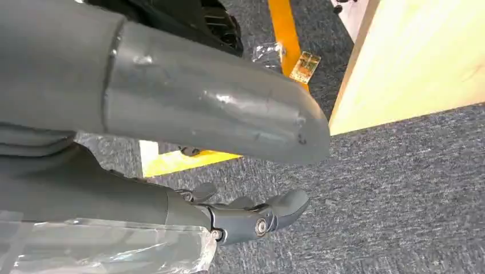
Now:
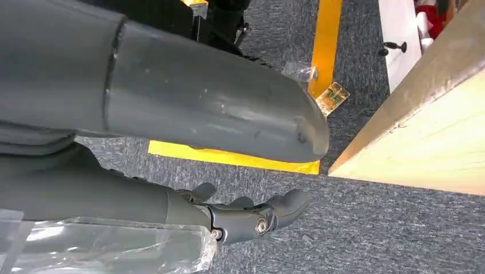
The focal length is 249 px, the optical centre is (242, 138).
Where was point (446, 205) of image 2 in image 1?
[441, 124]
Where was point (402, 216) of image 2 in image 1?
[408, 148]
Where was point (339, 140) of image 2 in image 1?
[326, 101]
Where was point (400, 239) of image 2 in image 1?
[414, 170]
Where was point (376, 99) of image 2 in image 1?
[345, 54]
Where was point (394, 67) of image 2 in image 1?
[350, 20]
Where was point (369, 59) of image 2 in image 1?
[327, 23]
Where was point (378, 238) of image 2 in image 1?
[394, 177]
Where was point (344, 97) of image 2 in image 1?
[317, 62]
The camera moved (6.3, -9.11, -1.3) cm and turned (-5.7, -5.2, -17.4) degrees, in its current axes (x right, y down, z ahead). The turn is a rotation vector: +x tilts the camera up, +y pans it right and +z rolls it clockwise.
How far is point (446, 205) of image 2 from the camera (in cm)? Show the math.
In image 1: (441, 124)
Lens distortion: small
With the camera's turn undone = (441, 124) rotated by (5.7, 5.2, 17.4) degrees = (479, 166)
Disparity in y = 166 - 205 = -39 px
Pixels from centre = 166 - 138 = 28 px
Depth = (focal length · move down - pixels from centre · move ahead) / disparity = (249 · (-9.11) - 28 · (-1.3)) / (-39) = (-2268.39 - (-36.4)) / (-39) = -2231.99 / (-39) = 57.2 cm
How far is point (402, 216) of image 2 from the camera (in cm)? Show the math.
In image 1: (408, 148)
Lens distortion: small
With the camera's turn undone = (408, 148) rotated by (5.7, 5.2, 17.4) degrees = (433, 179)
Disparity in y = 179 - 216 = -37 px
Pixels from centre = 179 - 138 = 41 px
Depth = (focal length · move down - pixels from centre · move ahead) / disparity = (249 · (-9.11) - 41 · (-1.3)) / (-37) = (-2268.39 - (-53.3)) / (-37) = -2215.09 / (-37) = 59.9 cm
